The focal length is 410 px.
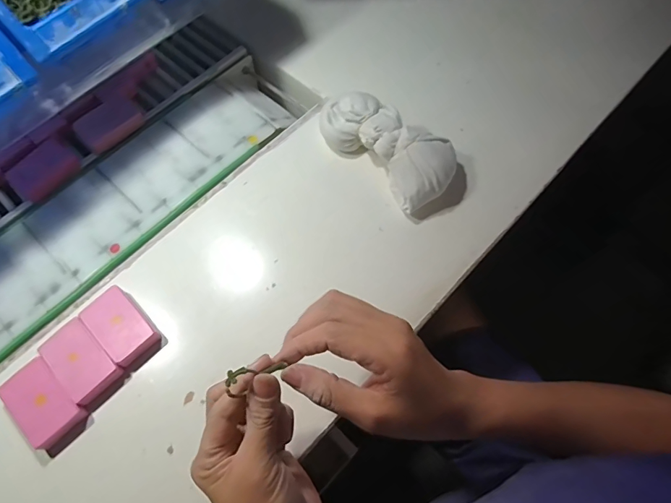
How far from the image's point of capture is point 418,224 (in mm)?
443

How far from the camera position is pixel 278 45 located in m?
0.552

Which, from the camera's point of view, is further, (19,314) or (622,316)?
(622,316)

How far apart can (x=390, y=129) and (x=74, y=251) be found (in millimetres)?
349

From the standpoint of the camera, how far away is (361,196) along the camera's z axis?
45.7 centimetres

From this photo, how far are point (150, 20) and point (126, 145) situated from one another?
0.134m

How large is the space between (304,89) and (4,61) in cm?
31.5

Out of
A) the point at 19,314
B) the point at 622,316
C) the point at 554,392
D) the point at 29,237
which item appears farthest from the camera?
the point at 622,316

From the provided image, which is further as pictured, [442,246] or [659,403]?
[442,246]

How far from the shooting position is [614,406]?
12.66 inches

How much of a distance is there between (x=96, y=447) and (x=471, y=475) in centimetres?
35.1

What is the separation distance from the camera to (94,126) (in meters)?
0.469

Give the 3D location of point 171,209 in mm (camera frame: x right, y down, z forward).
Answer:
(-177, -44, 435)

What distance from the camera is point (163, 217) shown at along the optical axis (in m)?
0.431

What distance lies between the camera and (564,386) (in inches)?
13.03

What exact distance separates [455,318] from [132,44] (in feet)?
1.548

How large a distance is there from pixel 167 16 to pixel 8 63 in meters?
0.156

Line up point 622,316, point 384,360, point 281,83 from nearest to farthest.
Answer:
point 384,360
point 281,83
point 622,316

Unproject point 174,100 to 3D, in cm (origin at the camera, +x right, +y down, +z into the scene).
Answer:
(-19.9, -18.5, 50.7)

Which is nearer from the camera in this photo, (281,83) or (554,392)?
(554,392)

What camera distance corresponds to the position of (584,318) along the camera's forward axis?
3.294 ft

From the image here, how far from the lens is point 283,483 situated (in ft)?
0.791

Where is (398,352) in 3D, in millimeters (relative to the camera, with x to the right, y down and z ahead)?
(37, 61, 247)
